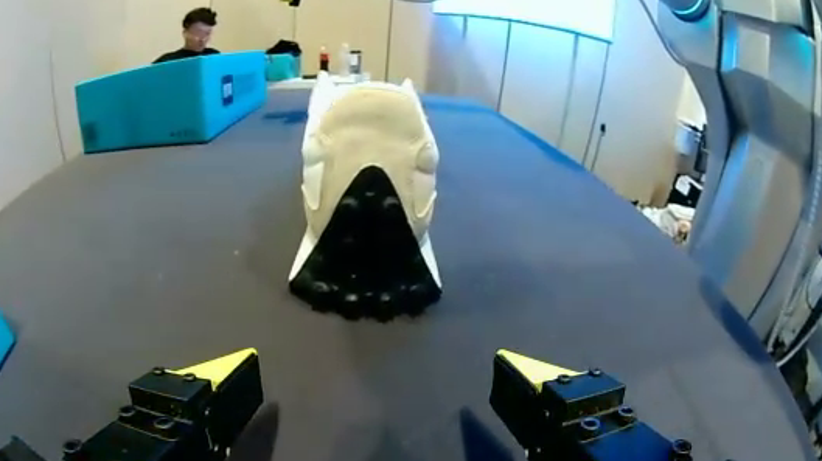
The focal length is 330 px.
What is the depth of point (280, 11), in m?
2.068
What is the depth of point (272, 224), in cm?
26.4
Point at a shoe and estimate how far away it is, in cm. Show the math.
Pixel: (367, 263)
Edge pixels: (302, 193), (433, 203)
Apparent span = √((433 − 302)² + (203 − 193)²) = 131 px
Real span ≈ 7.0 cm
Distance = focal length × real span / apparent span = 330 × 7.0 / 131 = 17.6 cm
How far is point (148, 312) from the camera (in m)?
0.163
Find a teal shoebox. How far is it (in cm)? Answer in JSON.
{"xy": [187, 100], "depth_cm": 41.5}
